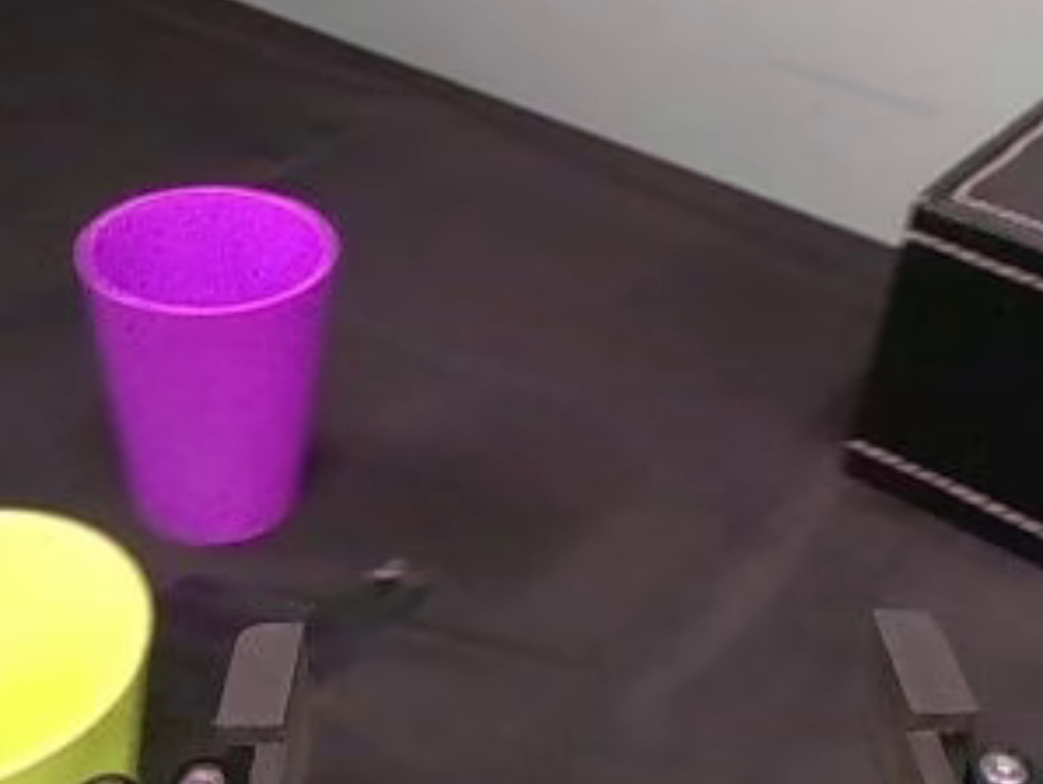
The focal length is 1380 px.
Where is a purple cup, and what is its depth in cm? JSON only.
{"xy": [201, 278], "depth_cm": 38.9}
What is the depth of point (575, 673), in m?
0.343
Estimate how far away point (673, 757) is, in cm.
32.3
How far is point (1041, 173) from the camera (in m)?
0.398
